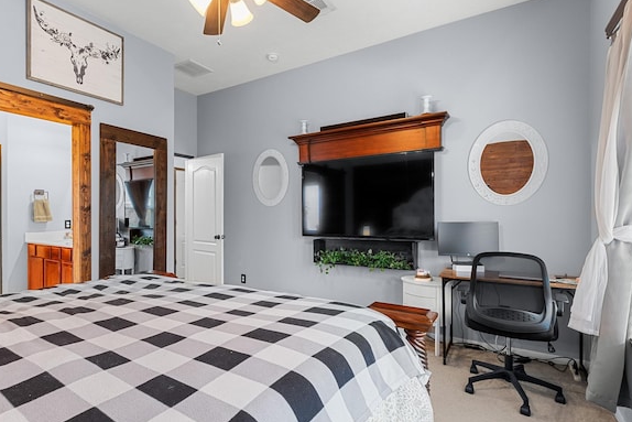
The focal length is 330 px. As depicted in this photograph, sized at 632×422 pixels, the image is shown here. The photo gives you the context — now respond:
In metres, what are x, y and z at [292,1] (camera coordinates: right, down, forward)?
(-0.14, -1.23, 1.96)

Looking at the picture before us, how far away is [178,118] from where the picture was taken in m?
4.87

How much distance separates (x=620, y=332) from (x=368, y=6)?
115 inches

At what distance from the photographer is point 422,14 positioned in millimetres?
3143

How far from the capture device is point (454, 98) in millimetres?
3294

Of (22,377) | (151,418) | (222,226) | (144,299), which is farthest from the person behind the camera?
(222,226)

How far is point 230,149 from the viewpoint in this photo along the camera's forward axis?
475cm

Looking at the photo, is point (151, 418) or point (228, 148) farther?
point (228, 148)

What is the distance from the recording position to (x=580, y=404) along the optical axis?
87.4 inches

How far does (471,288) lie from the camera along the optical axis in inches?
96.1

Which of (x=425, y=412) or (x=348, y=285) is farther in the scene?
(x=348, y=285)

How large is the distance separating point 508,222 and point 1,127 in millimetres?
5089

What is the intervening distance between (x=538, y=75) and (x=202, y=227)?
4220 millimetres

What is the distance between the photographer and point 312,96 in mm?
4115

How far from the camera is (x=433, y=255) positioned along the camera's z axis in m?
3.39

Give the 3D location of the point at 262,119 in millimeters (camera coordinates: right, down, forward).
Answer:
(-727, -1232, 4482)

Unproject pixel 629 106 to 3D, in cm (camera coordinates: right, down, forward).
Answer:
(156, -52, 173)

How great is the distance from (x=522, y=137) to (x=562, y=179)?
0.47 meters

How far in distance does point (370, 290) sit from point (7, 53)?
150 inches

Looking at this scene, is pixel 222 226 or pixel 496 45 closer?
pixel 496 45

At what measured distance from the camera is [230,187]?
476 cm

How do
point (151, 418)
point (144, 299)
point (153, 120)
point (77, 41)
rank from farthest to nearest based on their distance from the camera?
1. point (153, 120)
2. point (77, 41)
3. point (144, 299)
4. point (151, 418)

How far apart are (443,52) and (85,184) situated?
11.8ft
